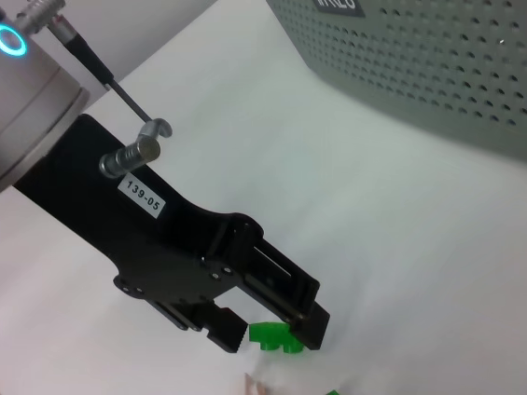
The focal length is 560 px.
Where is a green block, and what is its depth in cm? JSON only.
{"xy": [273, 334], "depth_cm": 30.1}
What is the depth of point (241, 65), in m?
0.600
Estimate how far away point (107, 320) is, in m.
0.413
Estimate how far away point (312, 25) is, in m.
0.396
